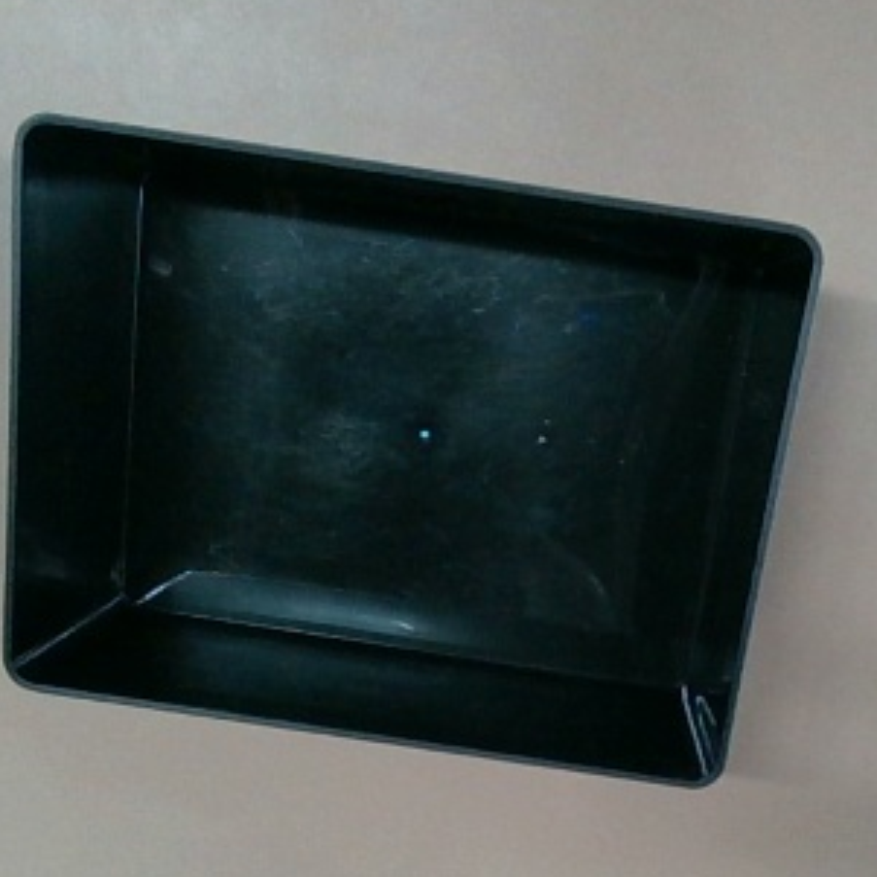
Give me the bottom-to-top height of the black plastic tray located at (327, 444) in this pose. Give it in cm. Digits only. 9.6
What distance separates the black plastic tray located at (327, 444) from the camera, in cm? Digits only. 55.2
